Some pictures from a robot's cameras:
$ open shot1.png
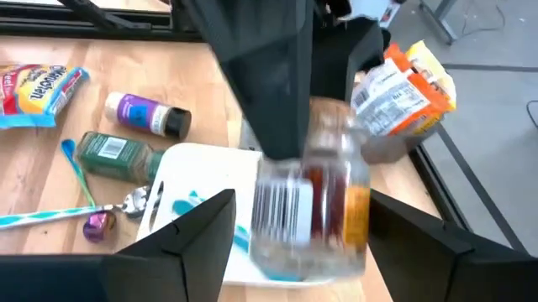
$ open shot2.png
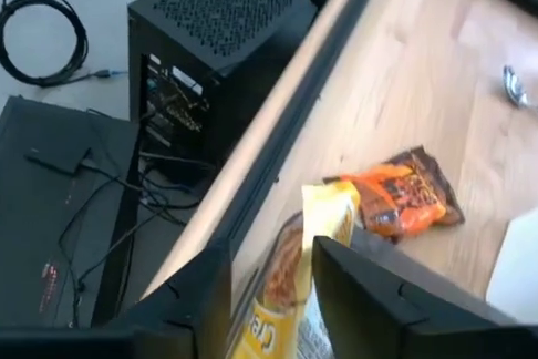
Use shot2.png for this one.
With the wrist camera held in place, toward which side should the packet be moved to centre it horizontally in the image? left
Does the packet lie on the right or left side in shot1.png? left
